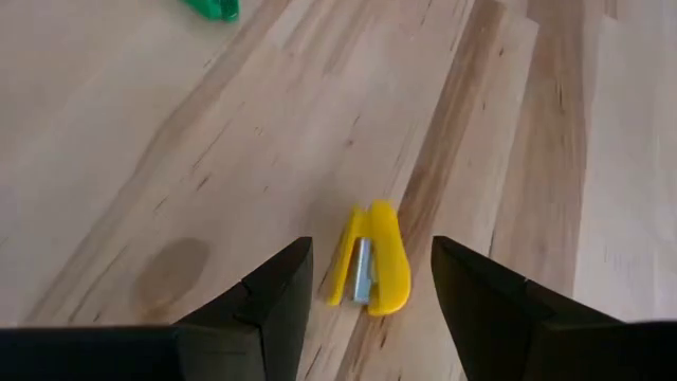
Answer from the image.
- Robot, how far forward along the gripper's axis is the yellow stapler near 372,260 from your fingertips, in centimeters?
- It's 0.7 cm.
